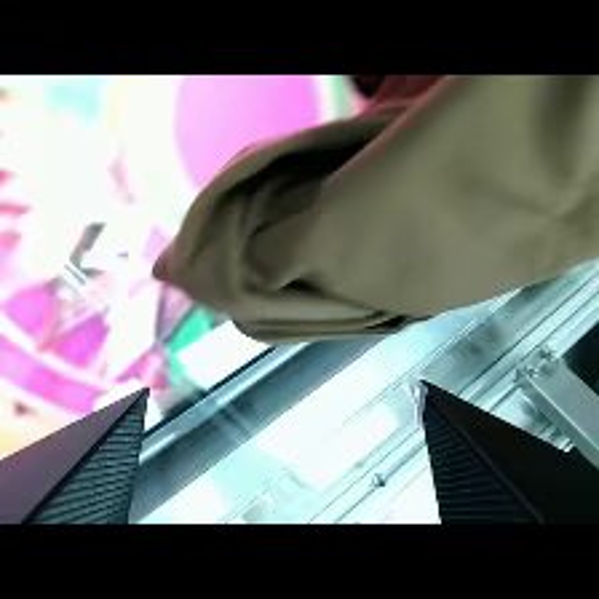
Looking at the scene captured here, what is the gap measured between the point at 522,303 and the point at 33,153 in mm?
354

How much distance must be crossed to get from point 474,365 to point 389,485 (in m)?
0.104

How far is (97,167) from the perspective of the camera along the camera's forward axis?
250 millimetres

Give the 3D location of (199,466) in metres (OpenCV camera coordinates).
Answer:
(-0.041, 0.080, 0.328)

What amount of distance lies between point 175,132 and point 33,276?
81 millimetres

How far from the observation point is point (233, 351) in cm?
32.7

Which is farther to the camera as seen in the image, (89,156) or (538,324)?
(538,324)

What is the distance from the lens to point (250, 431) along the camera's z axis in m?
0.340

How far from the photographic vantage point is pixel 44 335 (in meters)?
0.261

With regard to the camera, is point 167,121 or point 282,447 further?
point 282,447

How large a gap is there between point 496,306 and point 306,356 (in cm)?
16.2

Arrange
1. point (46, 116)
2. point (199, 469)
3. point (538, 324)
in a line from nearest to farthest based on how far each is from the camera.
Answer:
1. point (46, 116)
2. point (199, 469)
3. point (538, 324)

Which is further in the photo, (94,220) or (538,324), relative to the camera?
(538,324)

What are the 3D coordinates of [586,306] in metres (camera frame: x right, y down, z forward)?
(0.232, -0.003, 0.483)

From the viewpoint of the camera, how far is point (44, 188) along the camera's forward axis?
0.787 feet

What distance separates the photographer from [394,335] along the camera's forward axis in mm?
379

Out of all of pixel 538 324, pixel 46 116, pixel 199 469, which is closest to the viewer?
pixel 46 116

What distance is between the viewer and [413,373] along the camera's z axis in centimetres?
40.7

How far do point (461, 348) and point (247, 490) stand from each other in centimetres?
17.6

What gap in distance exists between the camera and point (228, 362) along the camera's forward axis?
12.90 inches

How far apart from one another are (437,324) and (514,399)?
0.095 m

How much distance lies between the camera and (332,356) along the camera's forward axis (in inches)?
14.15

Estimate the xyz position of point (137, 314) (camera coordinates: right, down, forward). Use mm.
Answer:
(-62, 2, 284)
